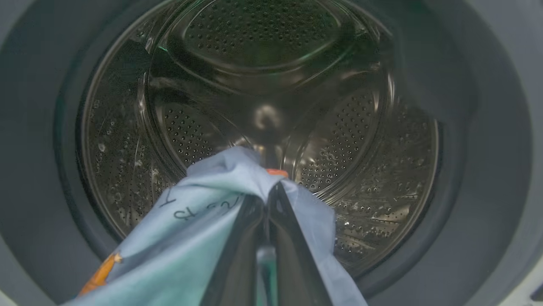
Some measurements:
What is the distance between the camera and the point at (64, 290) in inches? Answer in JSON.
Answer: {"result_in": 5.3}
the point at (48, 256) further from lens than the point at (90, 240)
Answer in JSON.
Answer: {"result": false}
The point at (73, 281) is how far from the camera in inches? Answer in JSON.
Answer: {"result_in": 5.7}
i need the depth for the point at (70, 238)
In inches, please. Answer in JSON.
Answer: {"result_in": 6.0}
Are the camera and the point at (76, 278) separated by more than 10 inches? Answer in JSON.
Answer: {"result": false}
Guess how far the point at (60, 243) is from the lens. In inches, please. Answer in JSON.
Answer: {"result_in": 5.6}
